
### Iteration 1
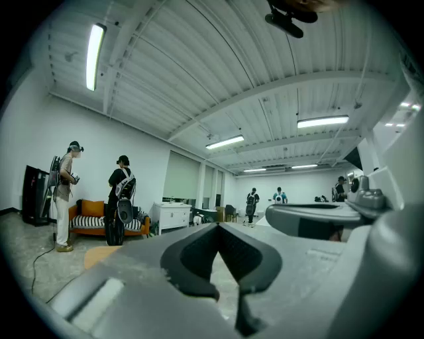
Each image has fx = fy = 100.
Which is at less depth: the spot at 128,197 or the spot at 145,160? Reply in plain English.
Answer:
Looks like the spot at 128,197.

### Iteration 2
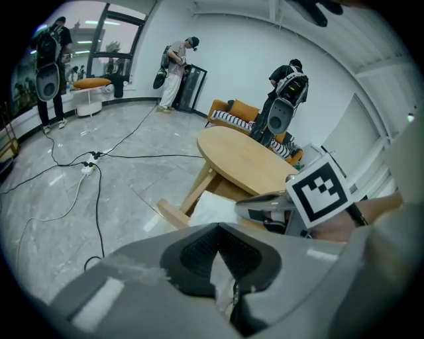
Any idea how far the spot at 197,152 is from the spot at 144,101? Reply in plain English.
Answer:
roughly 2.24 metres
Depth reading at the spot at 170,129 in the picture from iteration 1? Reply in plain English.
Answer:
2.51 metres or so.

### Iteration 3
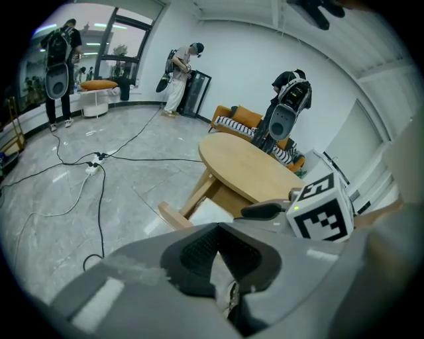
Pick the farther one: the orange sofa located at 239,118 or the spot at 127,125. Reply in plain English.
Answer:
The orange sofa located at 239,118 is deeper.
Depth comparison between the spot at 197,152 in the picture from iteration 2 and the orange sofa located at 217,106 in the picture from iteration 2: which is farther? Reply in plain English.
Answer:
The orange sofa located at 217,106 in the picture from iteration 2 is further away.
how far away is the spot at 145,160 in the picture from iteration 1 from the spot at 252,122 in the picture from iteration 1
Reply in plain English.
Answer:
About 2.86 metres apart.
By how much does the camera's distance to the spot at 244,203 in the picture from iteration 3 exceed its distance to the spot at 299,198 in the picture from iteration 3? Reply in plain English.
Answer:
My estimate is 0.18 metres.
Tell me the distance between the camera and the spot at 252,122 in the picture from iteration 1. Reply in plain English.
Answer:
It's roughly 2.05 metres from the lens.
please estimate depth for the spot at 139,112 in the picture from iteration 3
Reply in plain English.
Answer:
About 1.43 metres from the camera.
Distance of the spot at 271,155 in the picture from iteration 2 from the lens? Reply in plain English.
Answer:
Approximately 0.52 metres.
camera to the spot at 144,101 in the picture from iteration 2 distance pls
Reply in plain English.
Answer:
It's roughly 1.80 metres from the lens.
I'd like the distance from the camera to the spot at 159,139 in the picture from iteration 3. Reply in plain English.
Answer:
Somewhere near 1.04 metres.
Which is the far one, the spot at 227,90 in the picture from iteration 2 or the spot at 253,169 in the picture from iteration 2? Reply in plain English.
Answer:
The spot at 227,90 in the picture from iteration 2 is further away.
